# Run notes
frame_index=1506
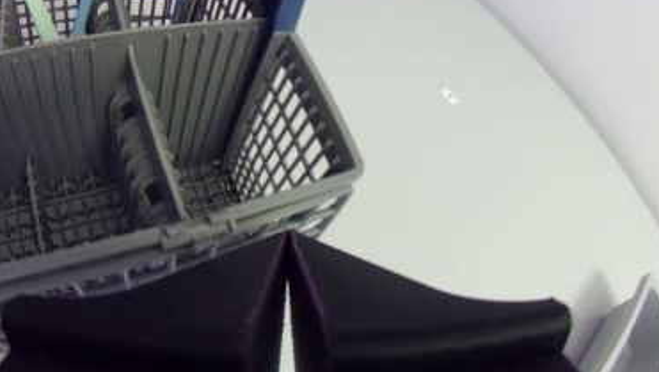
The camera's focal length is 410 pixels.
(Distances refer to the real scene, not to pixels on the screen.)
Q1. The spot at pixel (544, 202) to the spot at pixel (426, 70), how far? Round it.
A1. approximately 18cm

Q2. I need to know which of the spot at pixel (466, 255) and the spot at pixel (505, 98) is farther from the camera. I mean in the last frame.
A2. the spot at pixel (505, 98)

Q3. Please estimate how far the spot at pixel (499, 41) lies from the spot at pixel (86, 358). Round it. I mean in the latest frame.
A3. approximately 58cm

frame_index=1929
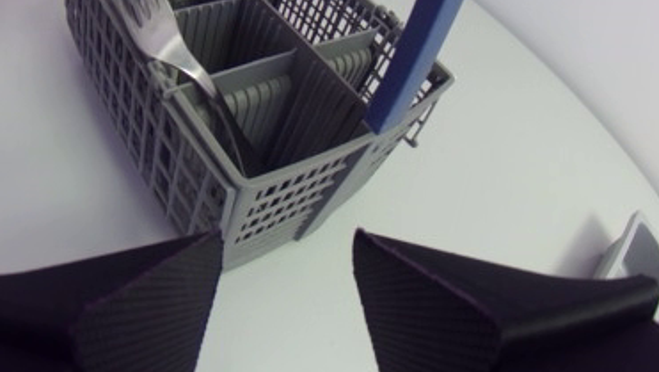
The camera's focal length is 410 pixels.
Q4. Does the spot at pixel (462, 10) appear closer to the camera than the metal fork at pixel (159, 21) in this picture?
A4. no

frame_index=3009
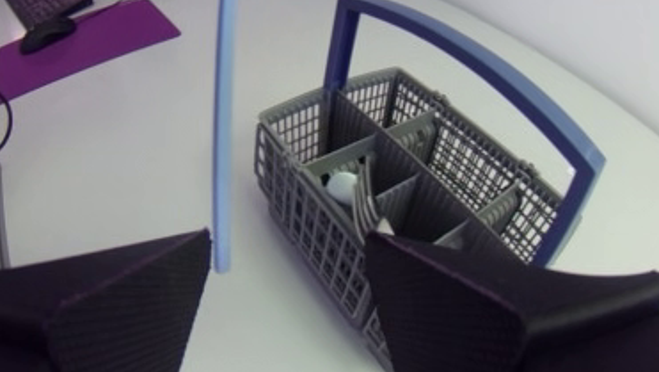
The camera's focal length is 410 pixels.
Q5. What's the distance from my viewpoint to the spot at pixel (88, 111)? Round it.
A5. approximately 47cm

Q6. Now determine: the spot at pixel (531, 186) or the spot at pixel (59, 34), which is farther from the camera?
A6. the spot at pixel (59, 34)

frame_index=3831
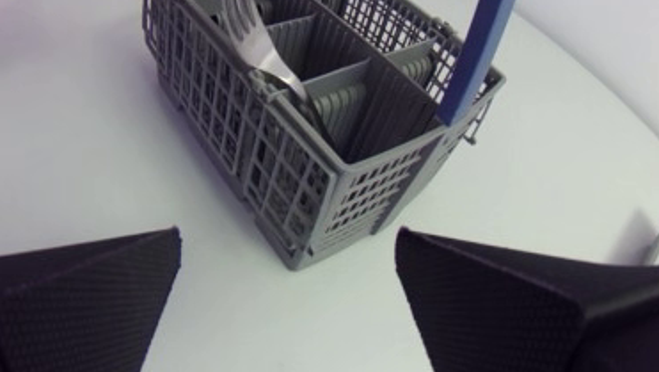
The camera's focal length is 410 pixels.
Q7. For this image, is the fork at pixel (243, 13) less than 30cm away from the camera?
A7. yes

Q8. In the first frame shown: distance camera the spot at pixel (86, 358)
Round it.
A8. approximately 4cm

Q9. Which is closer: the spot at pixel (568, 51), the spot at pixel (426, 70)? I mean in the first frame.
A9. the spot at pixel (426, 70)

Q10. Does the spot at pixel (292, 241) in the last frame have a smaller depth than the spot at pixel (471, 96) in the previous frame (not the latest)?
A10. yes

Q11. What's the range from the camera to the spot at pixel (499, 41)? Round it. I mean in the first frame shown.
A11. approximately 50cm

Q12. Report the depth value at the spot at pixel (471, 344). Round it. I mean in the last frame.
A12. approximately 7cm

